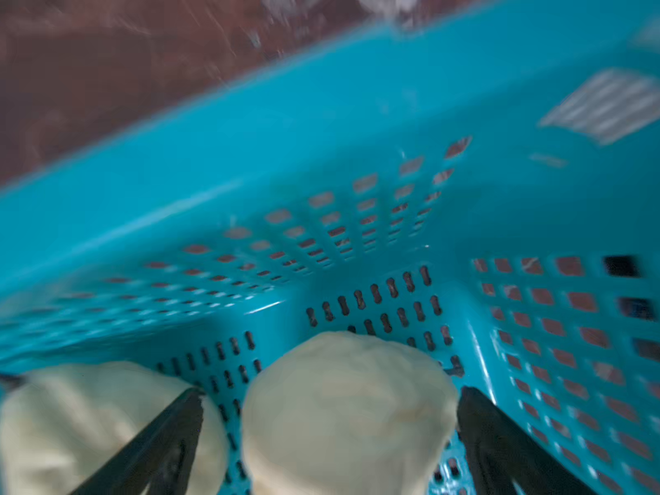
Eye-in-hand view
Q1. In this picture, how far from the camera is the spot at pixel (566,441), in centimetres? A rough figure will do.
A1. 11 cm

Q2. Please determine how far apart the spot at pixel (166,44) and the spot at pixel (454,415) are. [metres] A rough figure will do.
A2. 0.22 m

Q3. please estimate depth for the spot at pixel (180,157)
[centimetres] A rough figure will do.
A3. 5 cm

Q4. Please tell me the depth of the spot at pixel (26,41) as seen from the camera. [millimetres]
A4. 163 mm

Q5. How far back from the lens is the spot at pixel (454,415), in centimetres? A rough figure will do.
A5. 11 cm

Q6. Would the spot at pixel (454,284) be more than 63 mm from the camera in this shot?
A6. Yes

